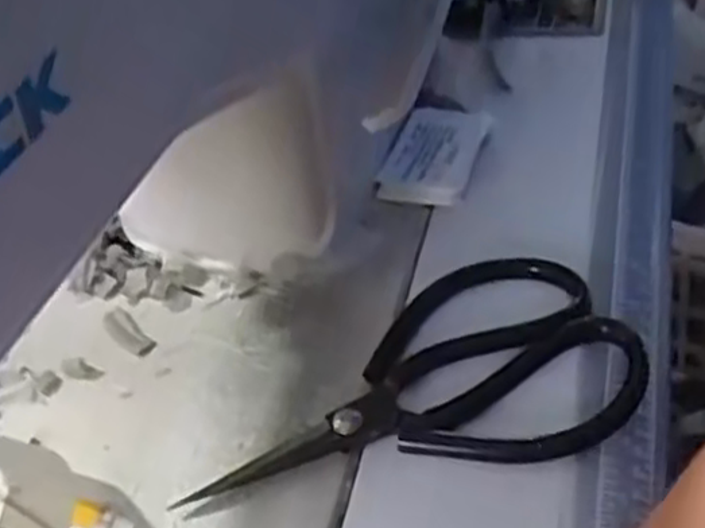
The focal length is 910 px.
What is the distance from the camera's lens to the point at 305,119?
368mm

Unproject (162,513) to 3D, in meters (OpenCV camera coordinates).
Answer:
(-0.071, 0.094, 0.348)

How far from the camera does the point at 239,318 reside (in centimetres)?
41.9

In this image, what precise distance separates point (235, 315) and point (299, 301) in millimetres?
30

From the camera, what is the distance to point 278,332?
41.0cm

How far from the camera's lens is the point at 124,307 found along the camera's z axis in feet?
1.42

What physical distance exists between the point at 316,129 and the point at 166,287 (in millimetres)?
114

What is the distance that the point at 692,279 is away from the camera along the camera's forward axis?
2.160 ft

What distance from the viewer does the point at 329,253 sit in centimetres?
43.0

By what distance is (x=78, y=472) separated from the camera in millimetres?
369

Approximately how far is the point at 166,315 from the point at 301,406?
8.6 cm

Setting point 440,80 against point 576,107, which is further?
point 576,107

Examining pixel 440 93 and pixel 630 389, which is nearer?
pixel 630 389

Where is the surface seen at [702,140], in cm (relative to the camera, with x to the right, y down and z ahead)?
(28.3, -10.0, 72.0)

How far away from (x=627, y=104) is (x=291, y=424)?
1.499 ft

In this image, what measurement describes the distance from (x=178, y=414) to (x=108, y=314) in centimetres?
7.2

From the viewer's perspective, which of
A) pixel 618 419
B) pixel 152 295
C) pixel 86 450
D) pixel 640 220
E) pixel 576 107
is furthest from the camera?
pixel 640 220

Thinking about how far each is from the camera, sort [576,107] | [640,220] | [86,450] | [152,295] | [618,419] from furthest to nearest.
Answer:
[640,220] > [576,107] > [152,295] > [86,450] > [618,419]

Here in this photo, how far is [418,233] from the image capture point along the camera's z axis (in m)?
0.46

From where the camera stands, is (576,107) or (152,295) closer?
(152,295)

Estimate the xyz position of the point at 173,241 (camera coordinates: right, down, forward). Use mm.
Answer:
(-85, -10, 442)

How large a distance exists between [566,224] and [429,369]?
0.46 meters

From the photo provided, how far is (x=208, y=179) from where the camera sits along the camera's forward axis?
0.40 m
